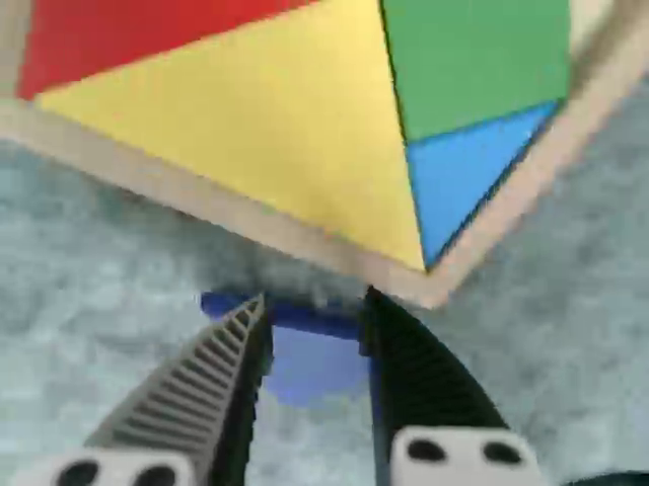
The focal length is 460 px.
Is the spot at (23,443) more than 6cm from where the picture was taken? Yep.
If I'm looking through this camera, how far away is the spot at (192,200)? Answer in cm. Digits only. 10.3
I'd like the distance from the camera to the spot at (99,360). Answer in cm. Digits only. 13.3
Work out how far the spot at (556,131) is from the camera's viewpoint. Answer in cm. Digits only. 10.4
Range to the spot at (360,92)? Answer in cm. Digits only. 9.6
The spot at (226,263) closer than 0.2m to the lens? Yep.
